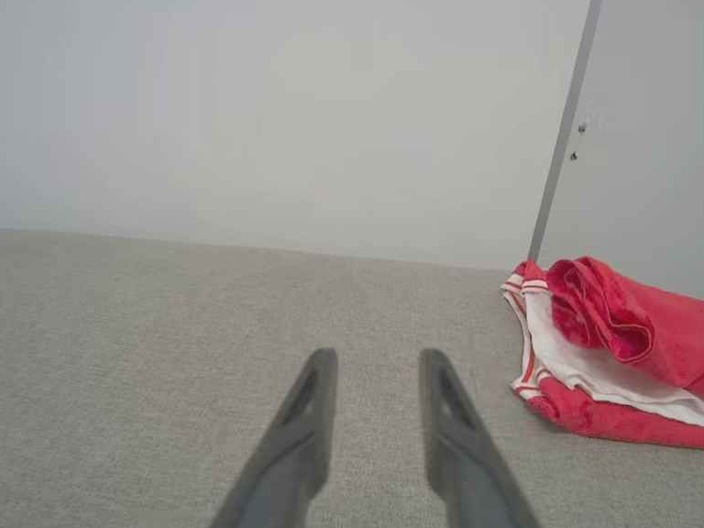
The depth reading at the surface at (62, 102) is 64.7 centimetres.
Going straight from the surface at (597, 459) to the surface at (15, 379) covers 34.4 centimetres.
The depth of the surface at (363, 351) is 31.1 centimetres.
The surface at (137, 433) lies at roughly 24.4 centimetres from the camera.
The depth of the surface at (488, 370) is 30.1 centimetres.
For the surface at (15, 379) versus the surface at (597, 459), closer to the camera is the surface at (597, 459).
